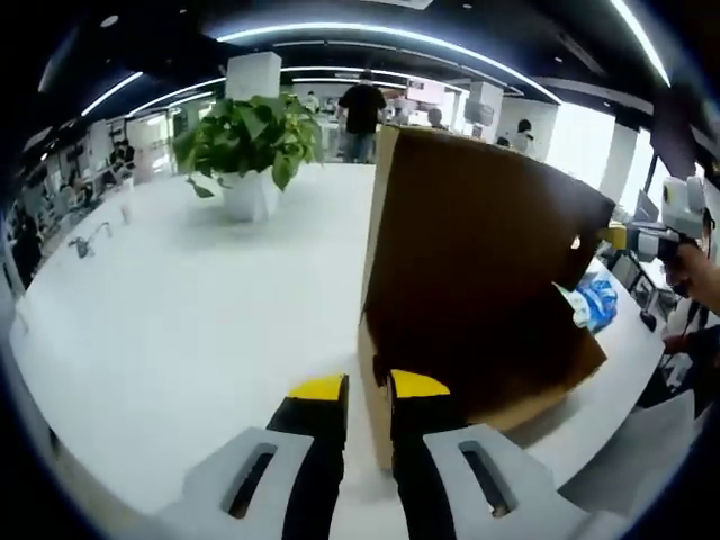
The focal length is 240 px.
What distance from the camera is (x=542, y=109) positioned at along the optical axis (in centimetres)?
349.3

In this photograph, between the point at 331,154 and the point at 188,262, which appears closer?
the point at 188,262

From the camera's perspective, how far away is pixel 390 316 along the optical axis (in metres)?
0.231

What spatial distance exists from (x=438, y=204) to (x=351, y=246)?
0.975 feet

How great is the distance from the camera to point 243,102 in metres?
0.328

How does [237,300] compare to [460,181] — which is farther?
[237,300]

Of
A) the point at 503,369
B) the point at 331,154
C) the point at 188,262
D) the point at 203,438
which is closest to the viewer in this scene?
the point at 203,438

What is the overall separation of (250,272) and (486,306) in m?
0.366

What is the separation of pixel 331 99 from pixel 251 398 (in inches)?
274.22

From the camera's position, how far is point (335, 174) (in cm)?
84.7

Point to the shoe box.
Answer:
(478, 281)

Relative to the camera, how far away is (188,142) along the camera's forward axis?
0.996 ft

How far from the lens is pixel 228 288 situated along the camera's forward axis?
0.336m

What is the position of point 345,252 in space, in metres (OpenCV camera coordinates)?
(-0.043, -0.029, 0.447)

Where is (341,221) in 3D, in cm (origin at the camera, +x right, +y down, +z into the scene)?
(-6.3, -10.8, 54.4)

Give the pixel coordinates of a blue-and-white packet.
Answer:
[591,302]

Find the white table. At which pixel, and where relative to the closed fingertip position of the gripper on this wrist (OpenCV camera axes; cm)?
[169,304], offset (-32.6, 1.0, 16.1)

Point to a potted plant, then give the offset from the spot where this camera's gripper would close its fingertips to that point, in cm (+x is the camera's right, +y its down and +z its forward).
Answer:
[250, 146], offset (-22.4, -28.1, 24.7)

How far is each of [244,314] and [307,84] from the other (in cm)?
691.2

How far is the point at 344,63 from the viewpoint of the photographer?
4.347 m

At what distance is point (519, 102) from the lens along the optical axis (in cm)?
403.2
